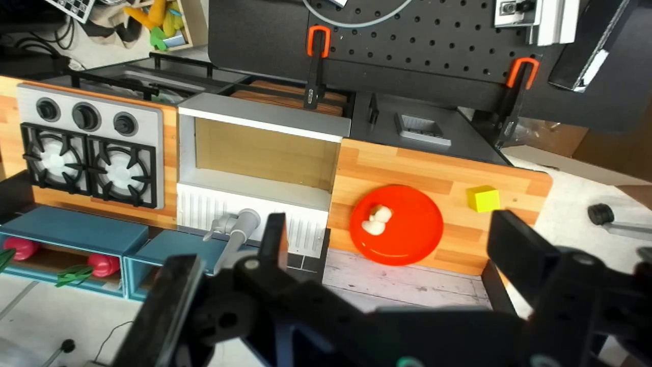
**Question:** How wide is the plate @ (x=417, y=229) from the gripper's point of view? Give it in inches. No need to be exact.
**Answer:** 7

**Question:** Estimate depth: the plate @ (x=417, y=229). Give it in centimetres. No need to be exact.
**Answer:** 76

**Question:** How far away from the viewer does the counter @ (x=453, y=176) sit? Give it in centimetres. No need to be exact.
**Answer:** 72

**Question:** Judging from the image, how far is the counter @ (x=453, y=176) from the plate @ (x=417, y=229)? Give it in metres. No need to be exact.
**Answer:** 0.13

